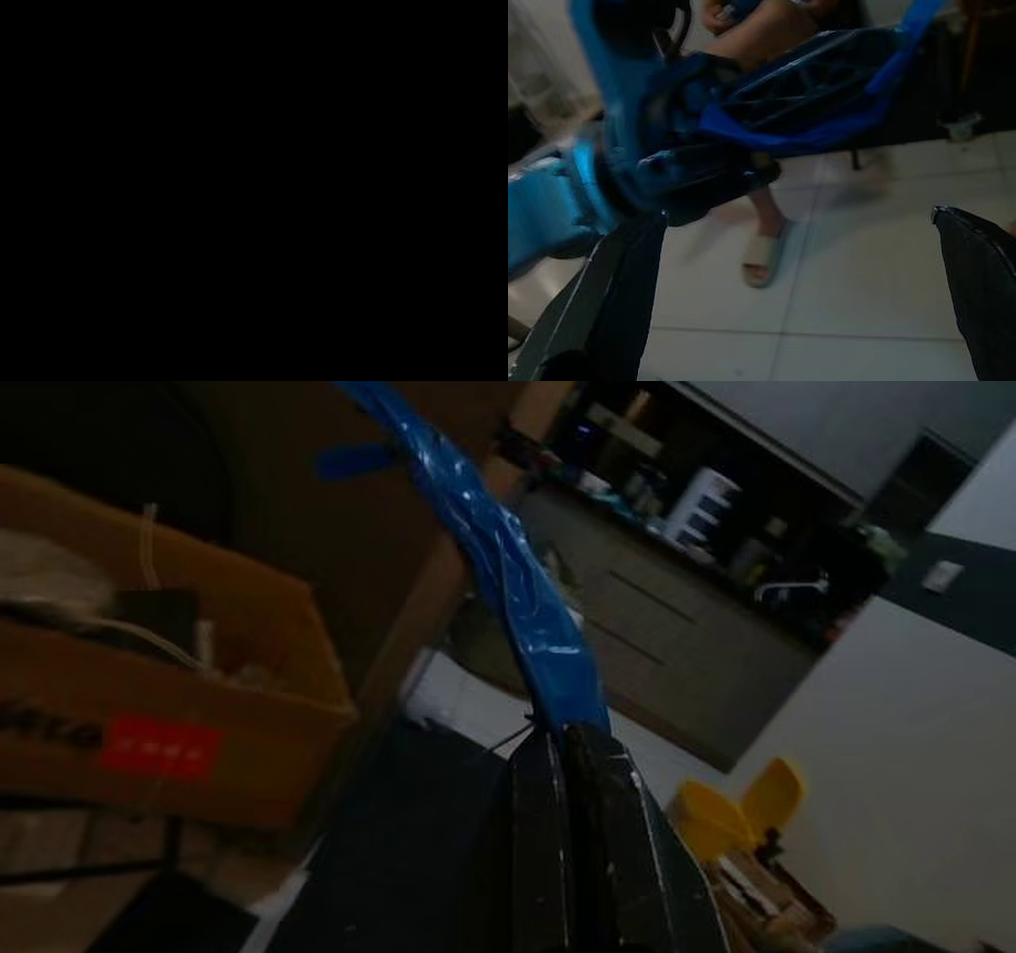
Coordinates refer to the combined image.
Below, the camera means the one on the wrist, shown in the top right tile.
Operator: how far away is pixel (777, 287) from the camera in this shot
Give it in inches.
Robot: 45
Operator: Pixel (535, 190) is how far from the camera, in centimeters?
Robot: 21
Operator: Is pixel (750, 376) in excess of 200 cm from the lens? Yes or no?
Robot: no
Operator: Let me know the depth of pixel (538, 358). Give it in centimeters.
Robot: 7
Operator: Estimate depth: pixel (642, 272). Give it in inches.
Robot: 4
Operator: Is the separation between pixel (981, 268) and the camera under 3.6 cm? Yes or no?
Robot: no
